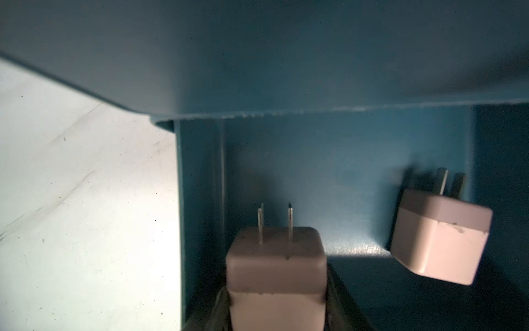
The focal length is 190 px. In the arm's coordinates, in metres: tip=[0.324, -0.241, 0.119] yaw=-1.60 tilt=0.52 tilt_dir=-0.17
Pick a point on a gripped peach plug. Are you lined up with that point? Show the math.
Gripped peach plug: at (276, 257)
Going straight down, the gripper lands at: (272, 270)
Offset right in the picture ≈ 0.000 m
Offset up in the picture ≈ 0.015 m
Picture right, in the arm's axes = (cos(yaw), sin(yaw)) = (cos(-1.60), sin(-1.60)) = (-0.029, -1.000)
Picture up, in the arm's axes = (-sin(yaw), cos(yaw)) = (1.000, -0.029)
Move = offset right * picture right + offset up * picture up = 0.000 * (-0.029, -1.000) + 0.015 * (1.000, -0.029) = (0.015, 0.000) m
Goal = tip + move = (0.324, -0.241) + (0.015, 0.000) = (0.339, -0.241) m
Length of the move = sqrt(0.015^2 + 0.000^2) = 0.015 m
Lined up (within 0.02 m)? 0.015 < 0.02, so yes
